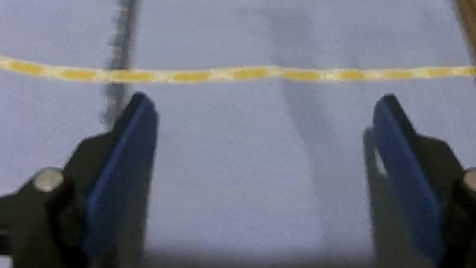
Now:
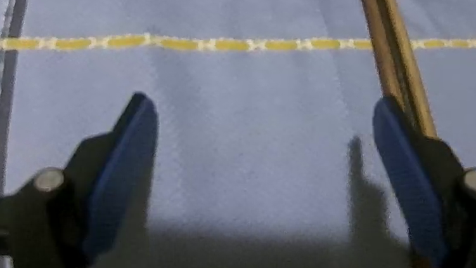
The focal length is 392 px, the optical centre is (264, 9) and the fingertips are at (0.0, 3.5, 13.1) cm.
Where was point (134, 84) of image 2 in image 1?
[258, 118]
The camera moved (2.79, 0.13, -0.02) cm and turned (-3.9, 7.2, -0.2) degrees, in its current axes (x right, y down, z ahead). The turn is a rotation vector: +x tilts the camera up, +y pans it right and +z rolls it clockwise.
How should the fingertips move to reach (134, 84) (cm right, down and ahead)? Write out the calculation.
Match in image 1: (258, 118)
Lens distortion: too large to triangulate
Depth ≈ 13.1 cm
Right of the camera ≈ -4.6 cm
Down from the camera ≈ 2.6 cm
Offset = (right, down, depth) − fingertips = (-4.6, 2.6, 13.1) − (0.0, 3.5, 13.1) = (-4.6, -0.9, 0.0) cm
If I closed now, would that point be between the fingertips? maybe
